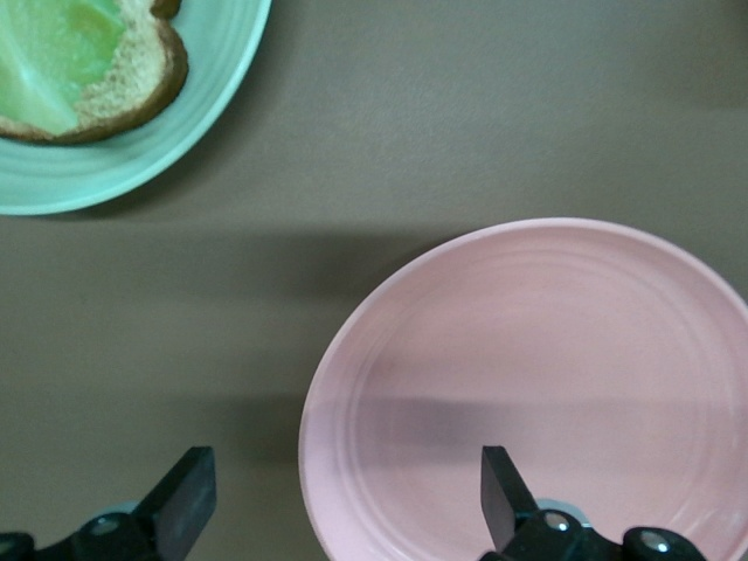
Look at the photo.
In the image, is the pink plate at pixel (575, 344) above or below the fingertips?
above
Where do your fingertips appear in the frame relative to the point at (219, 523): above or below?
above
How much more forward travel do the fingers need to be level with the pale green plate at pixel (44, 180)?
0.019 m
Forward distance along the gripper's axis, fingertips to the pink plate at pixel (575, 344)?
0.037 m
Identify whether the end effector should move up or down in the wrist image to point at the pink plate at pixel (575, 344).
up
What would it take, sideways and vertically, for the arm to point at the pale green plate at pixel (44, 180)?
left by 0.119 m / up by 0.102 m
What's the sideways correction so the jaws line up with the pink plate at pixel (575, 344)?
right by 0.097 m
